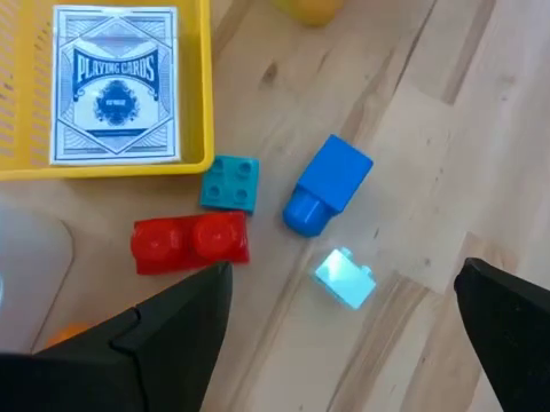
Suppose two copies of the yellow basket at pixel (5, 124) slid sideways at the same speed in opposite directions. Which way, left or right, is the one that exits the photo last going? right
The yellow basket at pixel (5, 124) sits toward which compass direction, east or west, if this photo was taken with the camera level and looking north? west
